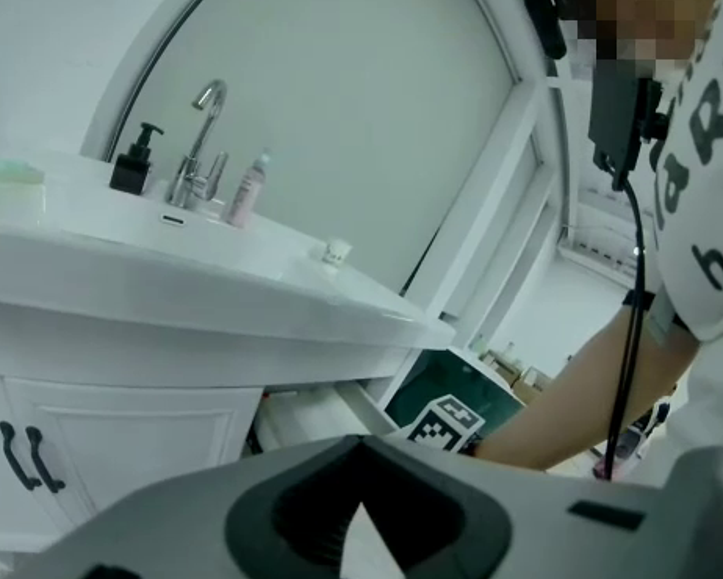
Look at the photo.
depth from camera for the drawer at (318, 418)
(in inches) Digits only.
Answer: 15.6
I want to know how far the faucet at (202, 138) is from the camera. (in inches) Digits only.
Answer: 16.0
Could you work out the distance between the point at (426, 116) and the faucet at (202, 138)? (in inches) Digits only.
Answer: 41.3
For this image, determine the depth of the point at (396, 254). (in inches) Digits only.
Answer: 54.3
i need the depth for the point at (399, 337)
(in inches) Digits only.
Answer: 13.6
Depth to the point at (435, 413), please. (in inches) Digits only.
Answer: 9.7
